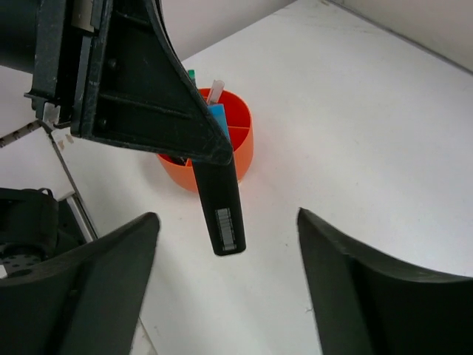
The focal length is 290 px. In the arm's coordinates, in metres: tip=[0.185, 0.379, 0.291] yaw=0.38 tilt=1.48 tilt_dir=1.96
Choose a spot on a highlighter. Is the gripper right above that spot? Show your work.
Highlighter: at (225, 211)
Where the gripper would land: (256, 313)
Offset right in the image ≈ -0.008 m
Offset up in the image ≈ 0.026 m
Image right, in the arm's axes = (cos(yaw), sin(yaw)) = (cos(0.38), sin(0.38)) = (0.929, 0.371)
Image up, in the arm's axes = (-sin(yaw), cos(yaw)) = (-0.371, 0.929)
Move = offset right × image right + offset up × image up = -0.008 × (0.929, 0.371) + 0.026 × (-0.371, 0.929) = (-0.017, 0.021) m
Goal = tip + move = (0.185, 0.379) + (-0.017, 0.021) = (0.168, 0.400) m
Distance to move = √((-0.017)² + 0.021²) = 0.027 m
Lined up (within 0.02 m)? 0.027 ≥ 0.02, so no
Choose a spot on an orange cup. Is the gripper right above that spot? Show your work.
Orange cup: at (240, 151)
Where the gripper would land: (256, 313)
Offset right in the image ≈ -0.009 m
Offset up in the image ≈ 0.183 m
Image right, in the arm's axes = (cos(yaw), sin(yaw)) = (cos(0.38), sin(0.38)) = (0.929, 0.371)
Image up, in the arm's axes = (-sin(yaw), cos(yaw)) = (-0.371, 0.929)
Move = offset right × image right + offset up × image up = -0.009 × (0.929, 0.371) + 0.183 × (-0.371, 0.929) = (-0.076, 0.167) m
Goal = tip + move = (0.185, 0.379) + (-0.076, 0.167) = (0.109, 0.546) m
Distance to move = √((-0.076)² + 0.167²) = 0.183 m
Lined up (within 0.02 m)? 0.183 ≥ 0.02, so no
